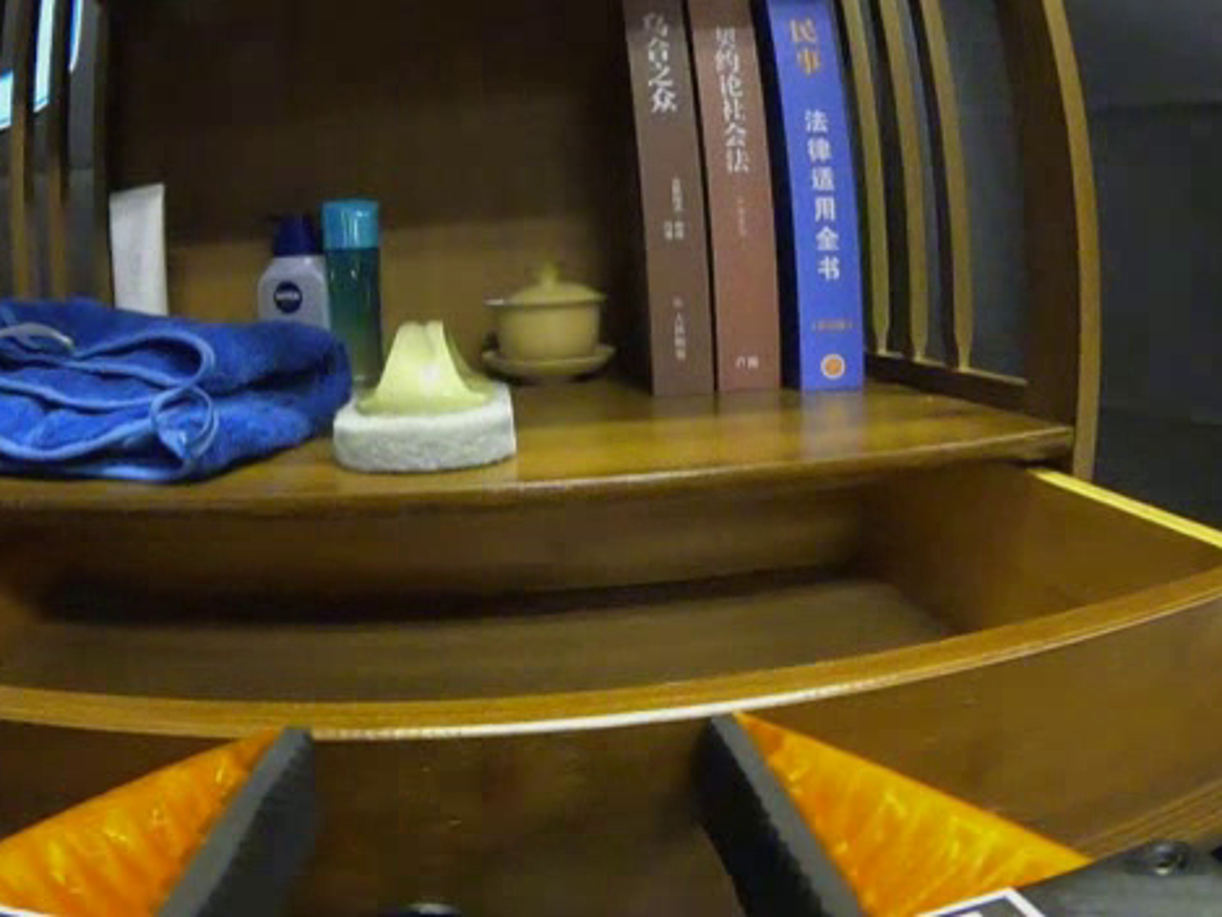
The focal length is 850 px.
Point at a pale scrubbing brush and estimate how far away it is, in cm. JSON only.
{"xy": [431, 423], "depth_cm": 32.7}
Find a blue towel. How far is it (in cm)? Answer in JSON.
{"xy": [105, 389], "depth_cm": 34.7}
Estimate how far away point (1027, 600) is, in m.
0.303
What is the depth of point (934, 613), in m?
0.380
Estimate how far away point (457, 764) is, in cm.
14.2
